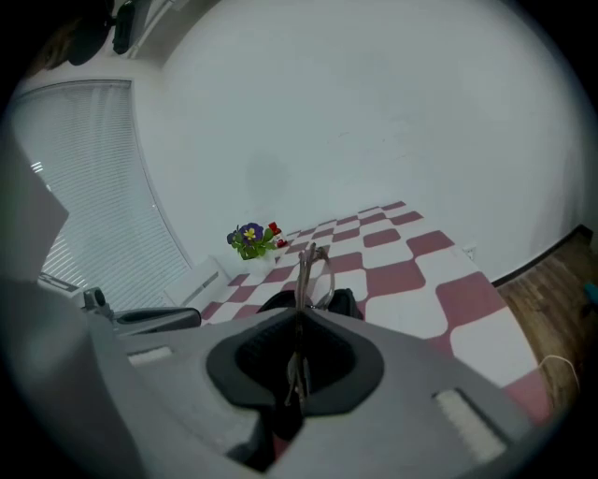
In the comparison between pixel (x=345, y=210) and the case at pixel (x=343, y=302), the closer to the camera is the case at pixel (x=343, y=302).
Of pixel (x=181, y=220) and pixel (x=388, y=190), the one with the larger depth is pixel (x=181, y=220).
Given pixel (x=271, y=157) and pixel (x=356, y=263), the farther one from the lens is pixel (x=271, y=157).
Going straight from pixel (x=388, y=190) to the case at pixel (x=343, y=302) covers 50 cm.
